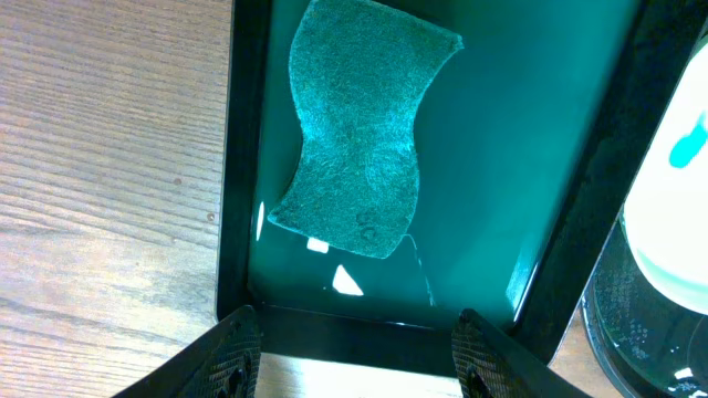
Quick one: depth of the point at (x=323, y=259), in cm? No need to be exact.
22cm
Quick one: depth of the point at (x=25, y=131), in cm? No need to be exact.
20cm
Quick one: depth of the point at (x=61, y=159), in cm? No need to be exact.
20cm
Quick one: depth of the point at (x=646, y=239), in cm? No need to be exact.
21cm
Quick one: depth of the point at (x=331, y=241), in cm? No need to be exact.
19cm
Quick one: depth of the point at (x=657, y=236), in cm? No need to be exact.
21cm
